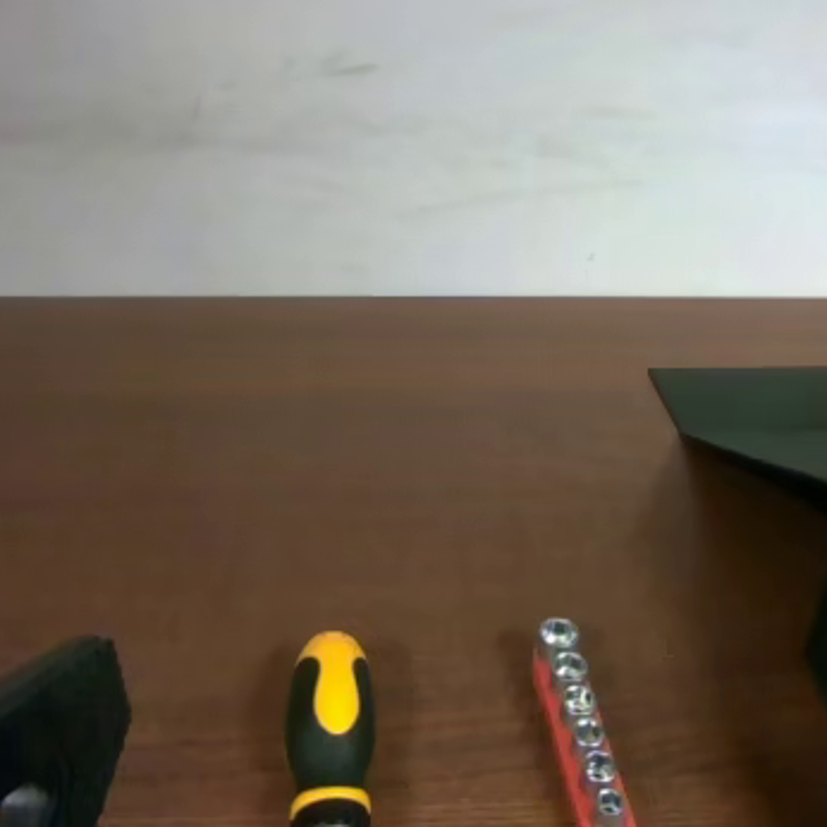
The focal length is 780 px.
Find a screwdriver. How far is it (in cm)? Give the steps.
Location: (328, 730)
Edges: (285, 729), (374, 729)
Apparent size = 374 − 285 = 89 px
Physical size ≈ 2.9 cm
Distance = focal length × physical size ÷ apparent size = 780 × 2.9 ÷ 89 = 25.4 cm
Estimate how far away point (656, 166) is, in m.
0.585
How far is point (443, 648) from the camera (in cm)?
31.4
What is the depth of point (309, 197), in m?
0.570
